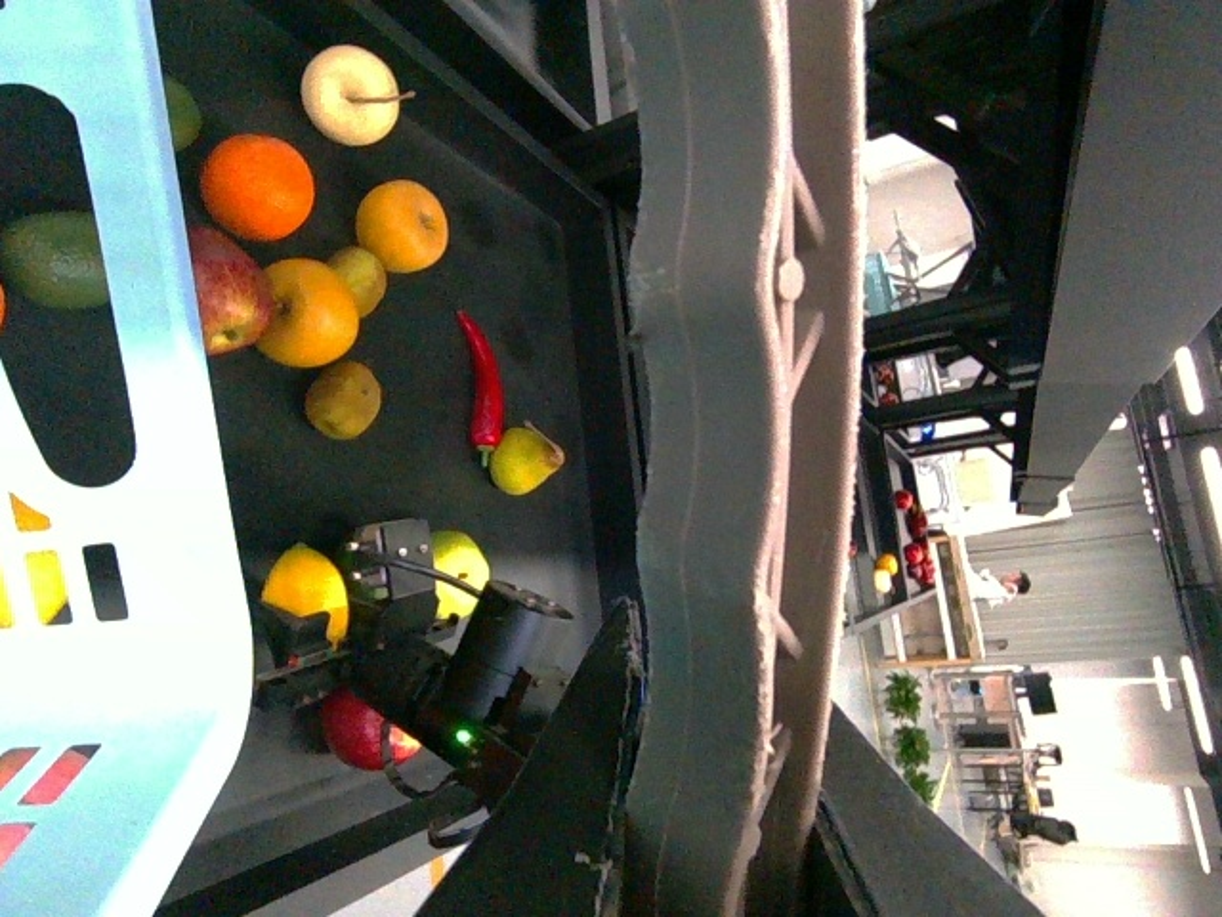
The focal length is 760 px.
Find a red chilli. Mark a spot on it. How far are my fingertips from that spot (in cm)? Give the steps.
Where the fingertips would meet: pixel (676, 627), depth ~ 10.2 cm
Red chilli: pixel (480, 381), depth ~ 79.1 cm
Ahead = object depth - fingertip depth = 79.1 - 10.2 = 68.9 cm
Right of the fingertips ~ -14.4 cm
Down from the fingertips ~ -11.0 cm
Distance = sqrt(ahead**2 + right**2 + down**2) = sqrt(68.9**2 + (-14.4)**2 + (-11.0)**2) = 71.2 cm
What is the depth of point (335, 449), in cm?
62.2
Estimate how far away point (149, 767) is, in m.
0.215
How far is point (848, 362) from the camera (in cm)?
6.5
